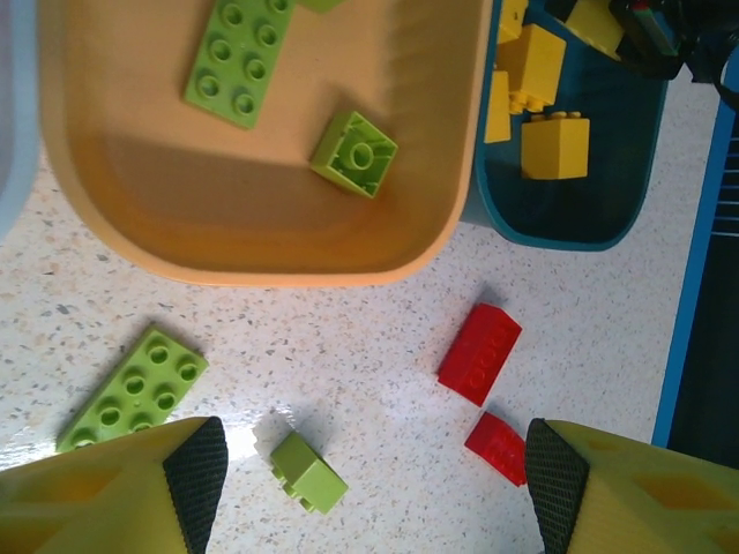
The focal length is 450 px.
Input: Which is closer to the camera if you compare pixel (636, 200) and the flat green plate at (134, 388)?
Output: flat green plate at (134, 388)
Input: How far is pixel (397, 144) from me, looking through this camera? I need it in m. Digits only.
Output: 0.242
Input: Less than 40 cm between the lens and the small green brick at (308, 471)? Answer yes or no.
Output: yes
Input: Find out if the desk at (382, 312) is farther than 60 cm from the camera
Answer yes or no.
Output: no
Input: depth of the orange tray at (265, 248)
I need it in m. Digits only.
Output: 0.210
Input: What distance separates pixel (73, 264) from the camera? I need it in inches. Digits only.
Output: 7.4
